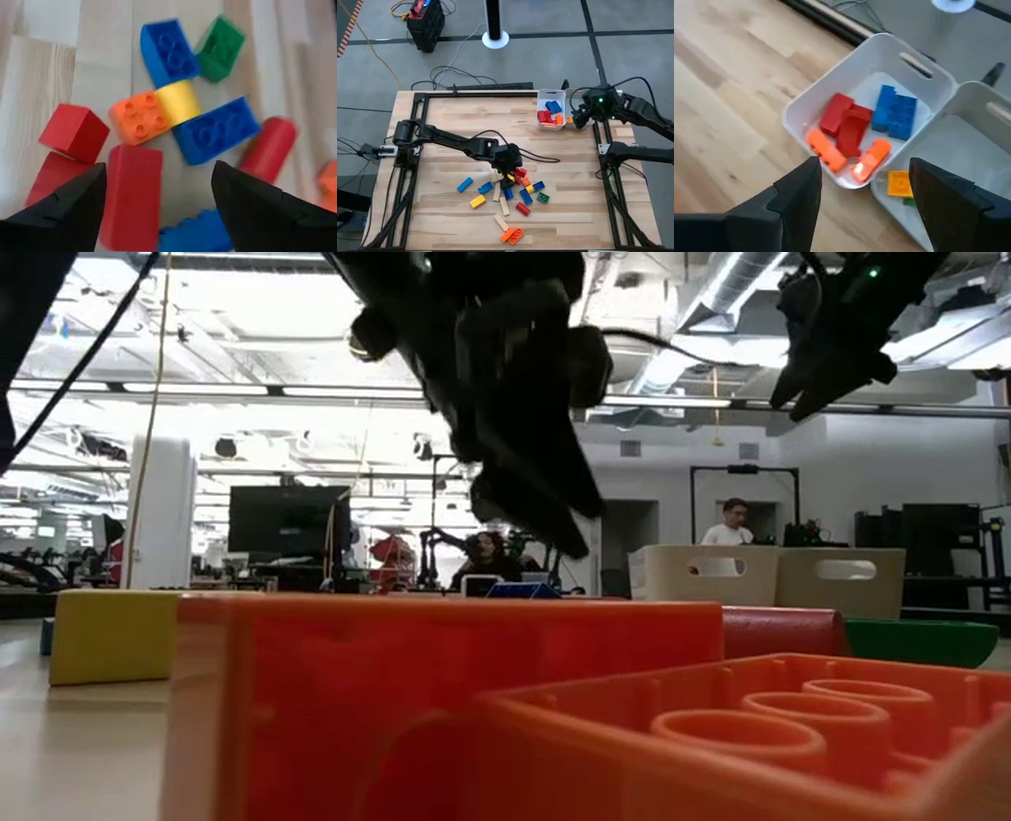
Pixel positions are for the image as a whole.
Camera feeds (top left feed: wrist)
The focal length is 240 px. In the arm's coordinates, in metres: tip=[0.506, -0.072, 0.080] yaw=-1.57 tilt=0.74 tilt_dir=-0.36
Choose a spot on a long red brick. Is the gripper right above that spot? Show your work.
Long red brick: at (131, 196)
Spot straight below the gripper: (136, 183)
Offset right in the image ≈ -0.003 m
Offset up in the image ≈ -0.007 m
Image right, in the arm's axes = (cos(yaw), sin(yaw)) = (cos(-1.57), sin(-1.57)) = (0.001, -1.000)
Image up, in the arm's axes = (-sin(yaw), cos(yaw)) = (1.000, 0.001)
Move = offset right × image right + offset up × image up = -0.003 × (0.001, -1.000) + (-0.007) × (1.000, 0.001) = (-0.007, 0.003) m
New position = tip + move = (0.506, -0.072) + (-0.007, 0.003) = (0.499, -0.069) m
Distance to move = √((-0.007)² + 0.003²) = 0.008 m
Lined up (within 0.02 m)? 0.008 < 0.02, so yes
